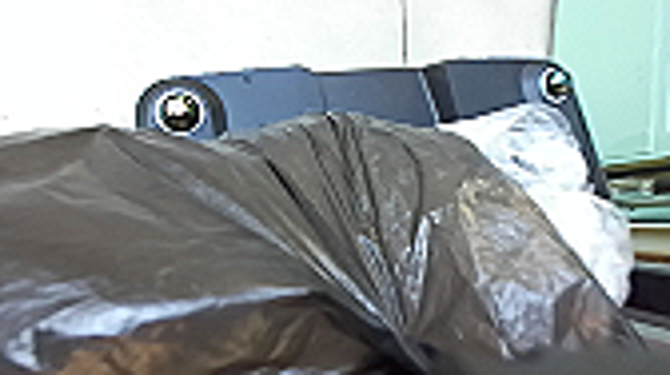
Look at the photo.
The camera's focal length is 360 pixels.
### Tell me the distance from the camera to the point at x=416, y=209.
approx. 13.4 centimeters

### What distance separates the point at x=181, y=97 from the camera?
approx. 41.3 centimeters

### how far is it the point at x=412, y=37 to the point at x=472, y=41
approx. 15.8 centimeters

